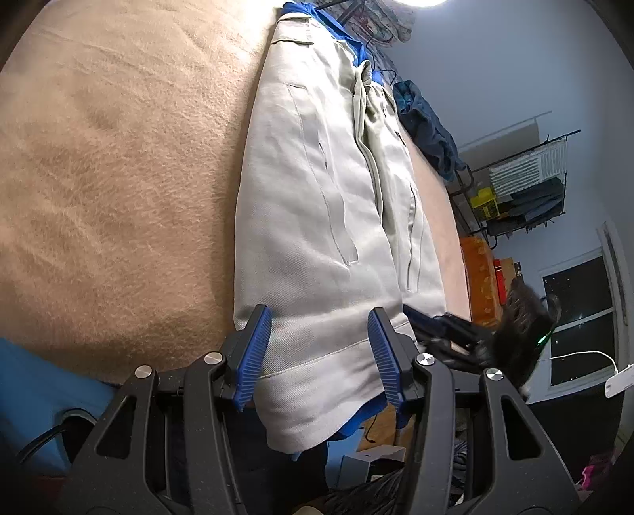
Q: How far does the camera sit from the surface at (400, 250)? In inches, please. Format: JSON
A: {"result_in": 11.0}
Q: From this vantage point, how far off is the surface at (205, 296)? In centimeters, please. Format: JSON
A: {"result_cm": 12.3}
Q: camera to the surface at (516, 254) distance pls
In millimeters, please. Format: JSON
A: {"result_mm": 2396}
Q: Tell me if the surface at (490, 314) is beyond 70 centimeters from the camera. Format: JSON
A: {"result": true}
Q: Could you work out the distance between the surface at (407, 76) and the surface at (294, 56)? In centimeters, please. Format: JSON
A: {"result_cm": 162.9}
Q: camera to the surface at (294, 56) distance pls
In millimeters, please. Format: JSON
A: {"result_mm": 209}
